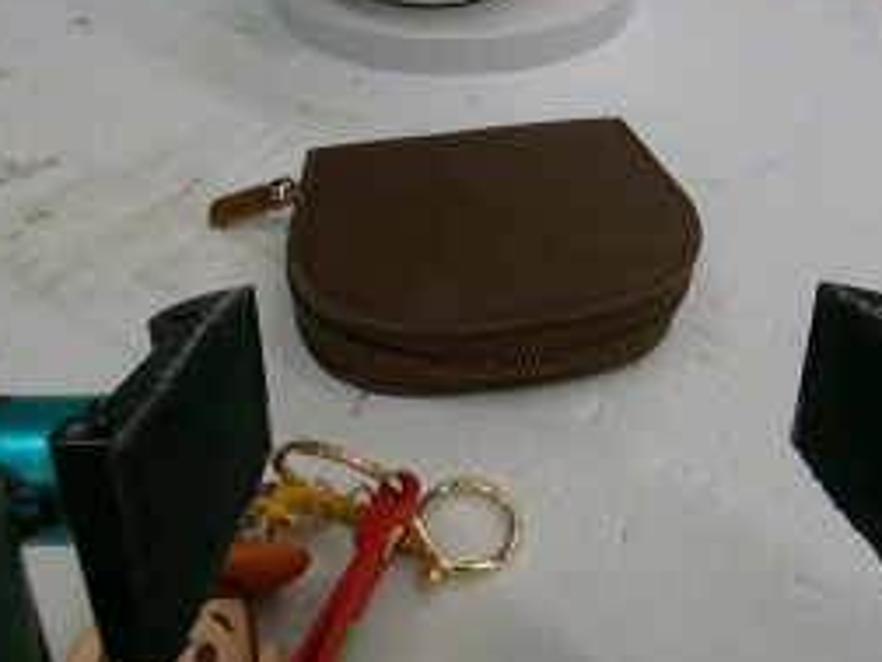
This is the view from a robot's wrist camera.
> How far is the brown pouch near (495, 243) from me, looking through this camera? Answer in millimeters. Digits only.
191
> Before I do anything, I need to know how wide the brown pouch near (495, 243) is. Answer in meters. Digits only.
0.102
